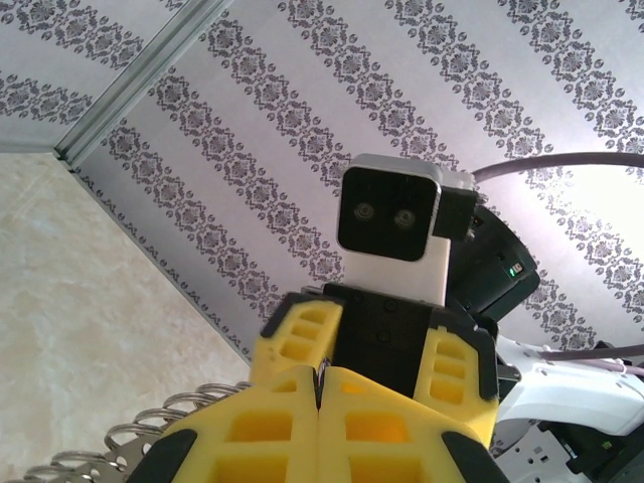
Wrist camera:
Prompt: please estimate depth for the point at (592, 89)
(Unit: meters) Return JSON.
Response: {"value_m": 0.645}

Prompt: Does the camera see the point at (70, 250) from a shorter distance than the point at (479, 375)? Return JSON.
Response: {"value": false}

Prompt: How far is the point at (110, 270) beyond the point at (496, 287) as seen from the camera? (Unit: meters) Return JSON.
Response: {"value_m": 0.328}

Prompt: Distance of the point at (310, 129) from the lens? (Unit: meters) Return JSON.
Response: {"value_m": 0.700}

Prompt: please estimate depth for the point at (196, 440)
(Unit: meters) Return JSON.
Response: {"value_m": 0.061}

